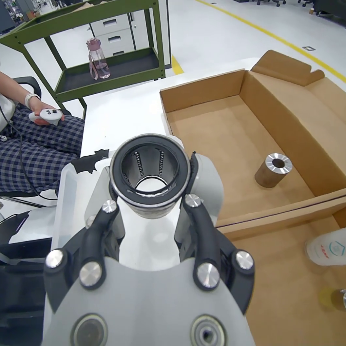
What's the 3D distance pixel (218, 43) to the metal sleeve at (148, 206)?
264.9 cm.

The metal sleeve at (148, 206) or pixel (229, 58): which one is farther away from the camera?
Pixel (229, 58).

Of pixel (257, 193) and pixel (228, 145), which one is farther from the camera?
Pixel (228, 145).

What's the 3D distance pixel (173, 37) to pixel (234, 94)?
261.3 cm.

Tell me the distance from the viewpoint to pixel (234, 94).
41.8 cm.

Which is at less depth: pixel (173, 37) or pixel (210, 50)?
Pixel (210, 50).

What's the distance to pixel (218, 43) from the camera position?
199.3 cm.

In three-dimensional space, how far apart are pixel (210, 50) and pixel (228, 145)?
217.4 cm.

